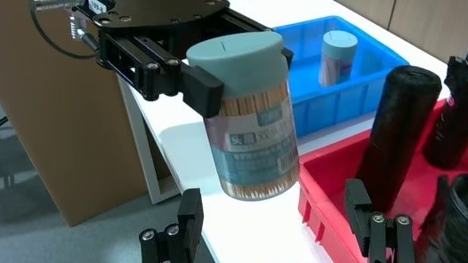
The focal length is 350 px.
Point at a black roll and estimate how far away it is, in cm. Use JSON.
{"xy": [412, 88], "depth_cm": 28.1}
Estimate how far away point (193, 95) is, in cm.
16.0
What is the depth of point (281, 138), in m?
0.176
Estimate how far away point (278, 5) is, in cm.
78.4
